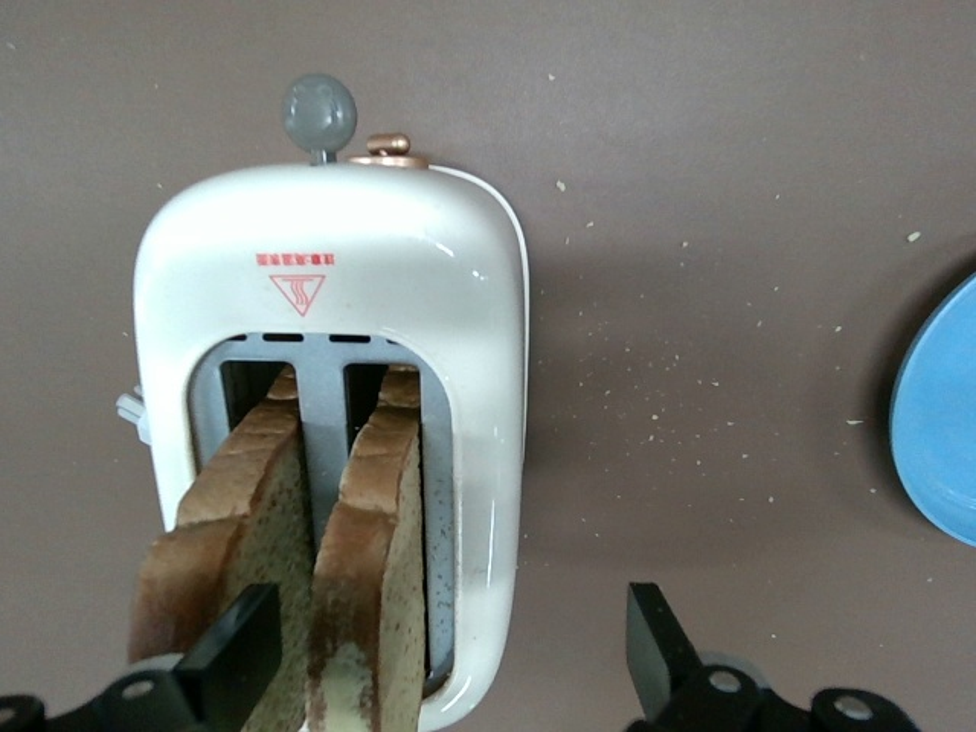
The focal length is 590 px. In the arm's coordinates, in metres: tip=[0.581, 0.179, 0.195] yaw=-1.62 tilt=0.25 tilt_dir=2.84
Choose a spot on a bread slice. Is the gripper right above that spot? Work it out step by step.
Bread slice: at (368, 636)
Where the gripper would land: (469, 516)
Offset right in the picture ≈ -0.017 m
Offset up in the picture ≈ 0.009 m (measured parallel to the ground, though from here the point appears below the landing spot)
Picture right, in the arm's axes = (cos(yaw), sin(yaw)) = (cos(-1.62), sin(-1.62)) = (-0.049, -0.999)
Picture up, in the arm's axes = (-sin(yaw), cos(yaw)) = (0.999, -0.049)
Move = offset right · picture right + offset up · picture up = -0.017 · (-0.049, -0.999) + 0.009 · (0.999, -0.049) = (0.010, 0.017) m
Goal = tip + move = (0.581, 0.179) + (0.010, 0.017) = (0.591, 0.196) m
Distance to move = √(0.010² + 0.017²) = 0.01972 m
Lined up (within 0.02 m)? 0.01972 < 0.02, so yes
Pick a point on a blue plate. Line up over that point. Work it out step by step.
Blue plate: at (934, 404)
Where the gripper would land: (469, 516)
Offset right in the picture ≈ 0.255 m
Offset up in the picture ≈ -0.021 m (measured parallel to the ground, though from here the point appears above the landing spot)
Picture right, in the arm's axes = (cos(yaw), sin(yaw)) = (cos(-1.62), sin(-1.62)) = (-0.049, -0.999)
Picture up, in the arm's axes = (-sin(yaw), cos(yaw)) = (0.999, -0.049)
Move = offset right · picture right + offset up · picture up = 0.255 · (-0.049, -0.999) + (-0.021) · (0.999, -0.049) = (-0.033, -0.254) m
Goal = tip + move = (0.581, 0.179) + (-0.033, -0.254) = (0.548, -0.075) m
Distance to move = √((-0.033)² + (-0.254)²) = 0.256 m
Already lined up (within 0.02 m)? 0.256 ≥ 0.02, so no
